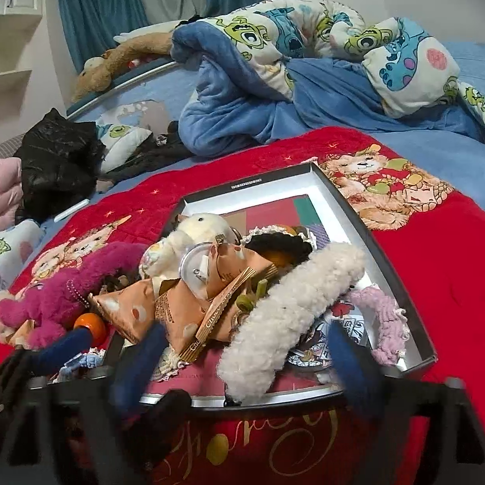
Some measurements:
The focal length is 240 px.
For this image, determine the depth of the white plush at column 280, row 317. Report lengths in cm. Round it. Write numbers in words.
Twelve centimetres
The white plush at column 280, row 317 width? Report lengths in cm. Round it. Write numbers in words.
Three centimetres
